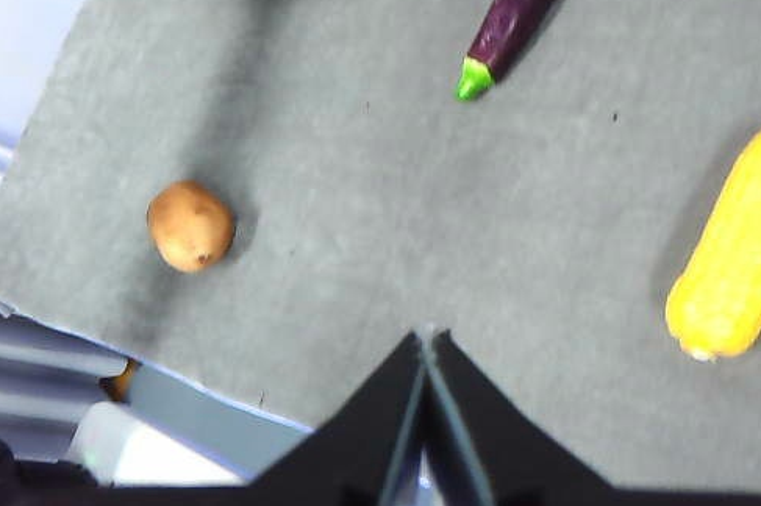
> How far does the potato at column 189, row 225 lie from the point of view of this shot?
That's 57.4 cm.
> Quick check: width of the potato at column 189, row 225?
It measures about 7.8 cm.
